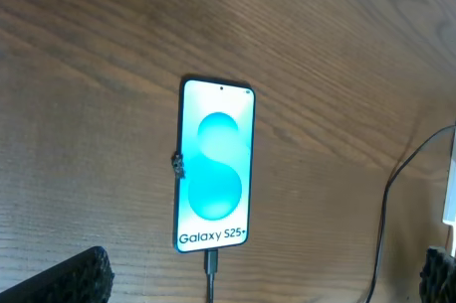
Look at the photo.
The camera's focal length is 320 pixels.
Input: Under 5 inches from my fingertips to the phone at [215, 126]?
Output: No
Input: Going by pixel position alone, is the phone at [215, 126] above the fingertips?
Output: Yes
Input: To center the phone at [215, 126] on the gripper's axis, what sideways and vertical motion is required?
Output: Left 2.1 inches, down 1.4 inches
